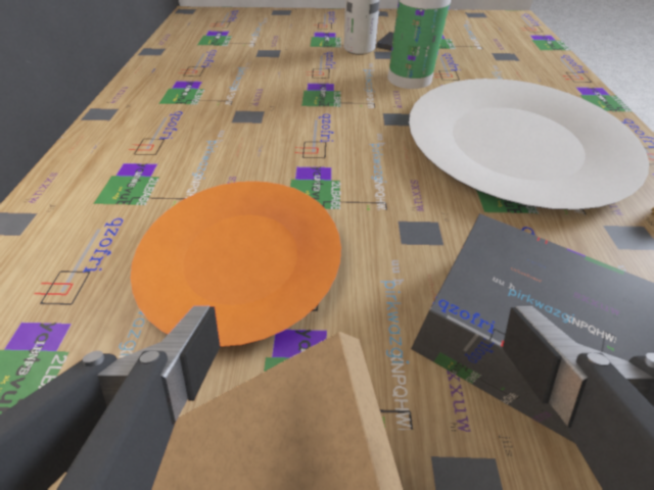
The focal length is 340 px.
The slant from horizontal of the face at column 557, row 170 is 0°.
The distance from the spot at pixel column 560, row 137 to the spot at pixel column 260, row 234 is 382 mm.
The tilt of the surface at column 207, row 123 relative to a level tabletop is 0°.
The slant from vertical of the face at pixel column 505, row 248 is 90°.
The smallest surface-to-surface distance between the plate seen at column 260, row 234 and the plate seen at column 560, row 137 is 135 mm.
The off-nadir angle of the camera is 39°.
